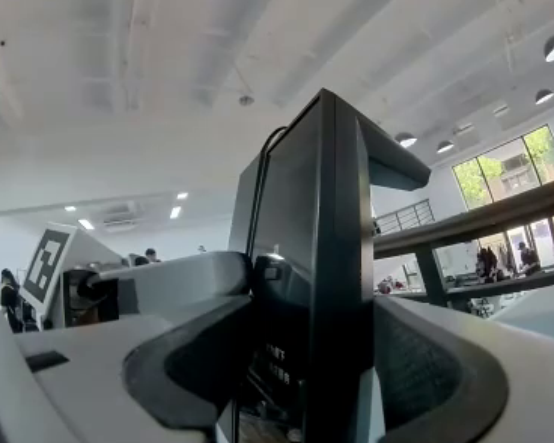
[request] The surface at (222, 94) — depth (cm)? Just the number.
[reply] 327
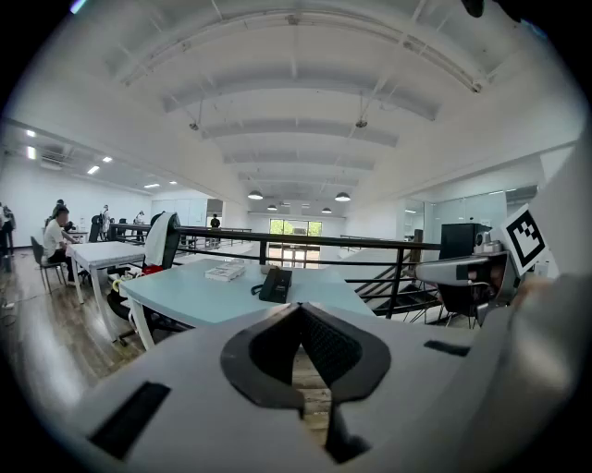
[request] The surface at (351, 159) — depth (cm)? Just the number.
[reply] 422
